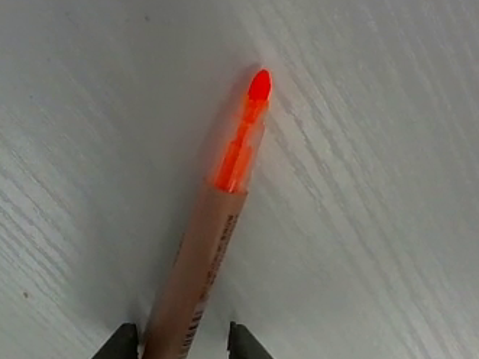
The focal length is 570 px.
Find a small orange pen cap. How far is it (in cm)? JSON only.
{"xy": [235, 168], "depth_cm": 13.0}
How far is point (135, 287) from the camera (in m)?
0.146
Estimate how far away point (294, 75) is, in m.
0.124
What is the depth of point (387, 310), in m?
0.154
